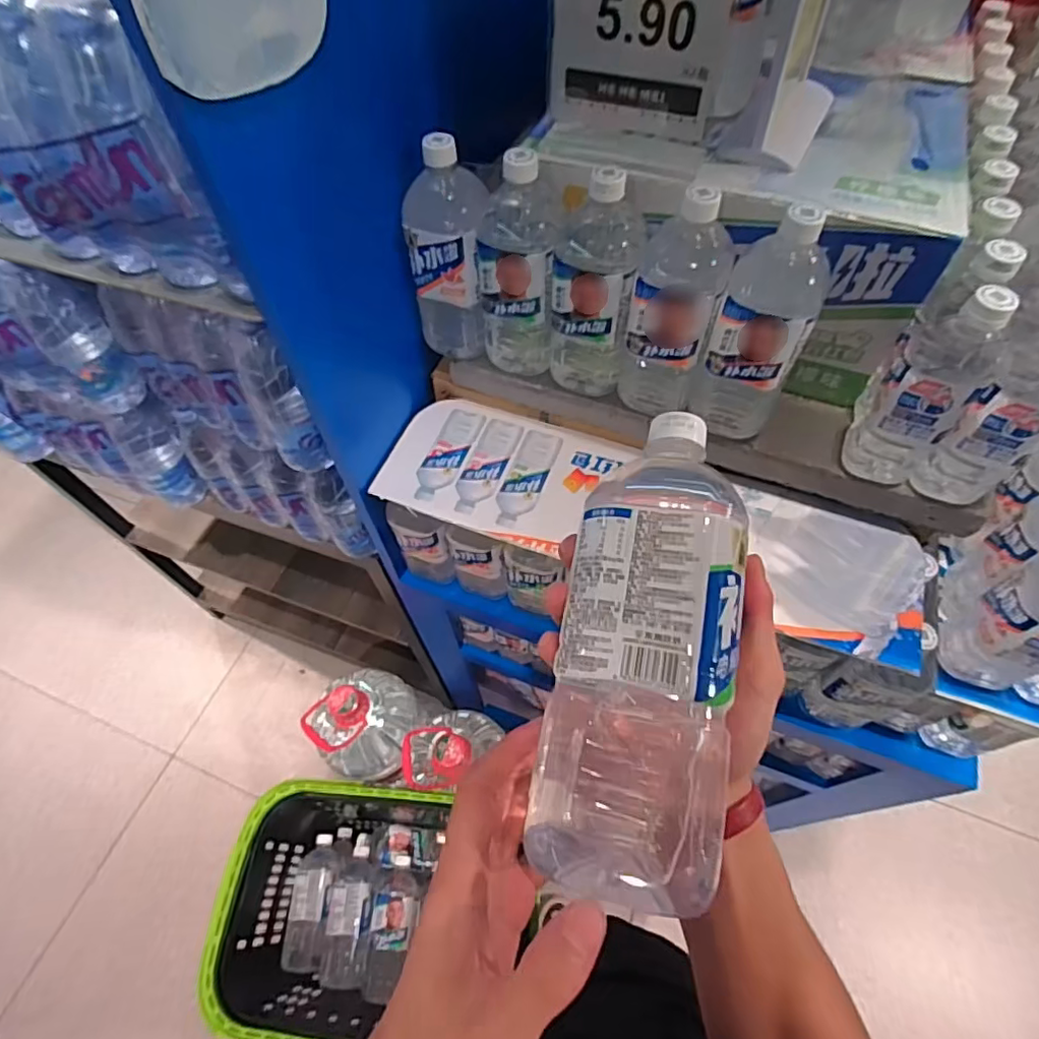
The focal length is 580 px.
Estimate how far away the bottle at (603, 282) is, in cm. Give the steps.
Edges: (614, 165), (569, 391)
Actual size ~ 23.1 cm
Size in pixels = sqrt((614 - 569)**2 + (391 - 165)**2) = 230 px
Depth = focal length * actual size / size in pixels = 580 * 23.1 / 230 = 58.3 cm
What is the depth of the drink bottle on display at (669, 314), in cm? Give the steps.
Edges: (711, 186), (632, 411)
Actual size ~ 22.8 cm
Size in pixels = sqrt((711 - 632)**2 + (411 - 186)**2) = 238 px
Depth = focal length * actual size / size in pixels = 580 * 22.8 / 238 = 55.6 cm
